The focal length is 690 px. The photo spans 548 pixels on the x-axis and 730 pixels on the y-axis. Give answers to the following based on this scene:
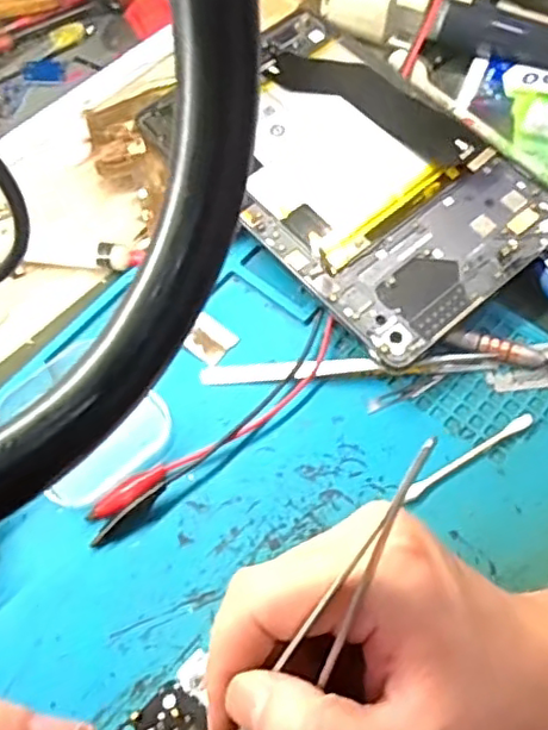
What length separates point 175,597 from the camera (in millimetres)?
289

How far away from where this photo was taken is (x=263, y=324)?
13.41 inches

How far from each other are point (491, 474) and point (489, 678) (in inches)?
4.70

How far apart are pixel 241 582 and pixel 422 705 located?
0.061 m

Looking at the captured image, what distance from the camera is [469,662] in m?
0.195

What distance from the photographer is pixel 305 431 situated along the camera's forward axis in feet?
1.037

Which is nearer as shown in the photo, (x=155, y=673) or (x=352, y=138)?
(x=155, y=673)

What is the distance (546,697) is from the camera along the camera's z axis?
20.9 centimetres

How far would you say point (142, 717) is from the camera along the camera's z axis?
0.806 feet

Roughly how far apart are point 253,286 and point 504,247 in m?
0.123

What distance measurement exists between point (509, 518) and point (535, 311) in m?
0.102

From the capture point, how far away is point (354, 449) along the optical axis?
31.1 cm

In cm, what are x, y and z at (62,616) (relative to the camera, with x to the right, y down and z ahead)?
(-8.8, 10.5, 28.9)

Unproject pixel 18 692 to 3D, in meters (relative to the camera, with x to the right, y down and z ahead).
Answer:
(-0.102, 0.131, 0.277)

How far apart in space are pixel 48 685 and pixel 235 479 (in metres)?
0.111

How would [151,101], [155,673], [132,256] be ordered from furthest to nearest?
1. [151,101]
2. [132,256]
3. [155,673]

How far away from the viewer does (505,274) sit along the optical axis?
32.6 centimetres

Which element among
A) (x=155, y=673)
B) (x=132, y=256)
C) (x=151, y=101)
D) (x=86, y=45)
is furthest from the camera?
(x=86, y=45)

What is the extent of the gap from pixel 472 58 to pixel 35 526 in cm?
34.3

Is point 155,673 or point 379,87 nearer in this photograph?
point 155,673

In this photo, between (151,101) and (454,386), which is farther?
(151,101)

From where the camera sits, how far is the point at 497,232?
33.7 centimetres

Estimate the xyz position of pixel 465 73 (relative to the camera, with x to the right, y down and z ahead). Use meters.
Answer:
(0.109, -0.167, 0.396)
